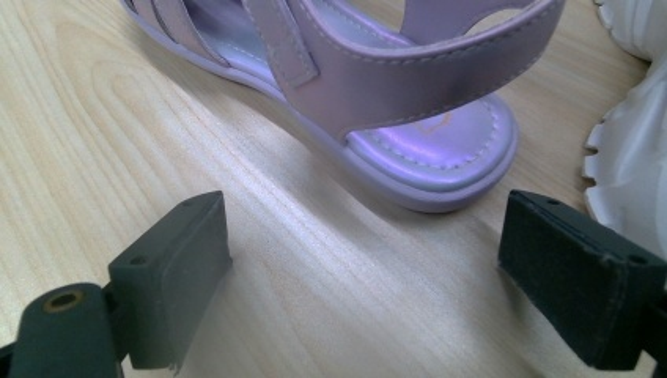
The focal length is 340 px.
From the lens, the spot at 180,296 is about 7 centimeters away.
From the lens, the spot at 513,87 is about 13 centimeters away.
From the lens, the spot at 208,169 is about 12 centimeters away.
